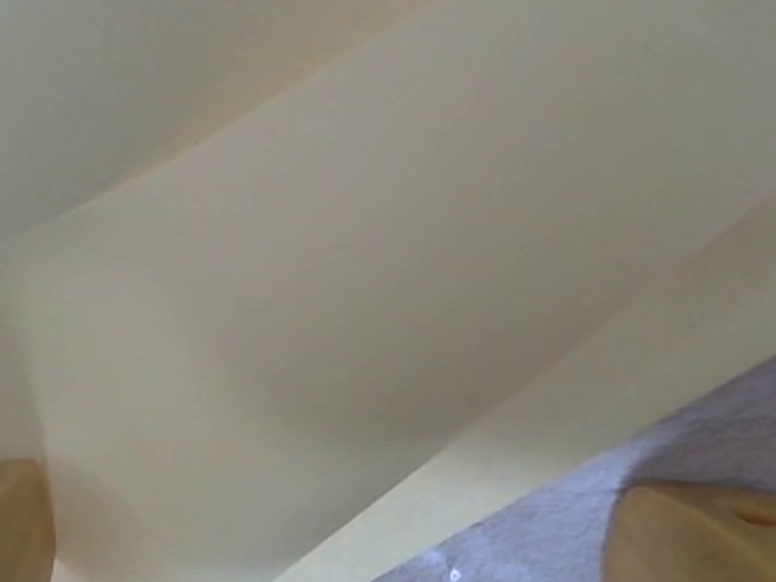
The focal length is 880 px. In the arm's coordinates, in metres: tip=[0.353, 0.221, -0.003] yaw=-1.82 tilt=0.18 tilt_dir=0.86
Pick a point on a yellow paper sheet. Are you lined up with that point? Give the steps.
Yellow paper sheet: at (244, 340)
Going straight down, the gripper lands at: (351, 501)
Gap right in the picture ≈ -0.010 m
Gap up in the picture ≈ 0.022 m
Picture right, in the arm's axes = (cos(yaw), sin(yaw)) = (cos(-1.82), sin(-1.82)) = (-0.247, -0.969)
Picture up, in the arm's axes = (-sin(yaw), cos(yaw)) = (0.969, -0.247)
Move = gap right * picture right + gap up * picture up = -0.010 * (-0.247, -0.969) + 0.022 * (0.969, -0.247) = (0.024, 0.004) m
New position = tip + move = (0.353, 0.221) + (0.024, 0.004) = (0.377, 0.225) m
Distance to move = sqrt(0.024^2 + 0.004^2) = 0.024 m
Lined up (within 0.02 m)? 0.024 >= 0.02, so no
